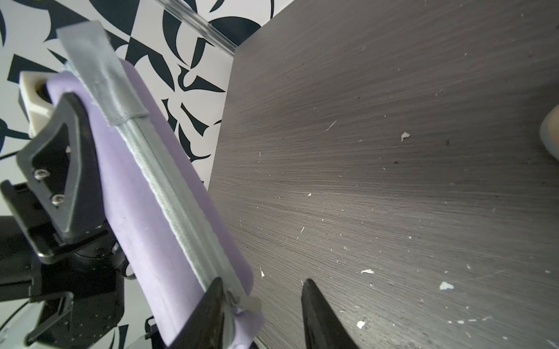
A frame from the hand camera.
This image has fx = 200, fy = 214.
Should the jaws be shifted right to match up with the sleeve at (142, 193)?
No

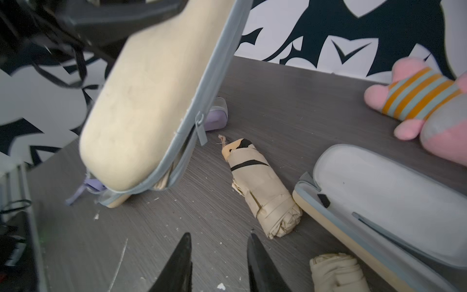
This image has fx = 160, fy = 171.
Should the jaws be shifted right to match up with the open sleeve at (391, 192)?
Yes

